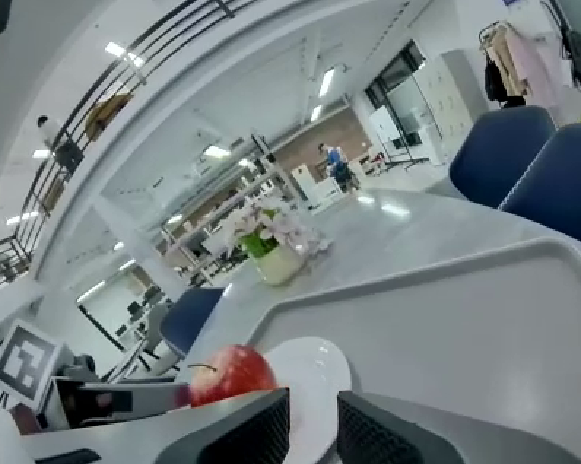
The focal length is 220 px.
(1) Tell me how far into the scene the spot at pixel column 457, row 399 sits, measured from the camera. Measure in inches.
Solution: 3.6 inches
(2) Please report the distance between the lens and the spot at pixel column 457, row 120. Measure in inches.
Solution: 107.4 inches
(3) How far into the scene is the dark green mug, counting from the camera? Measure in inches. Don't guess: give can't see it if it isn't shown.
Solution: can't see it
